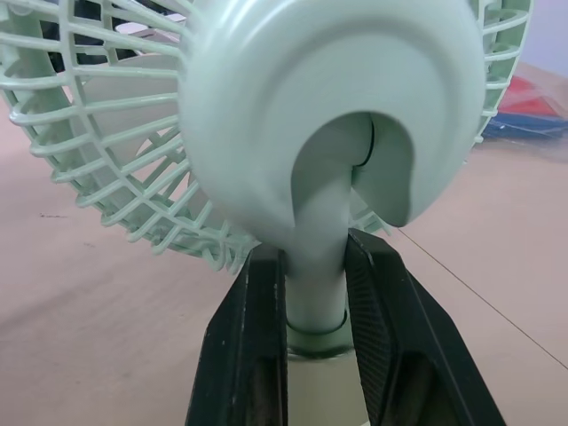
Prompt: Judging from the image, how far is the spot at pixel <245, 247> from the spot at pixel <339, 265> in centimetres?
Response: The distance is about 2.8 cm.

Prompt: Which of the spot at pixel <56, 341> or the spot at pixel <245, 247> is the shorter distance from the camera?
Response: The spot at pixel <245, 247> is closer to the camera.

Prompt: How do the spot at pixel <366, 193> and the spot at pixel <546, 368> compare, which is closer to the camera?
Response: It's the spot at pixel <366, 193>.

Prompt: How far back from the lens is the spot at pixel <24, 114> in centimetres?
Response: It's about 7.1 cm away.

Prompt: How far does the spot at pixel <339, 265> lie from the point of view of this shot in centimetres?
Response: Maybe 8.8 cm.

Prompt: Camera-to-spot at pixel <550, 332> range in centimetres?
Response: The spot at pixel <550, 332> sits about 20.6 cm away.

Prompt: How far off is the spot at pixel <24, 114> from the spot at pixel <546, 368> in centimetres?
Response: Roughly 25.6 cm.

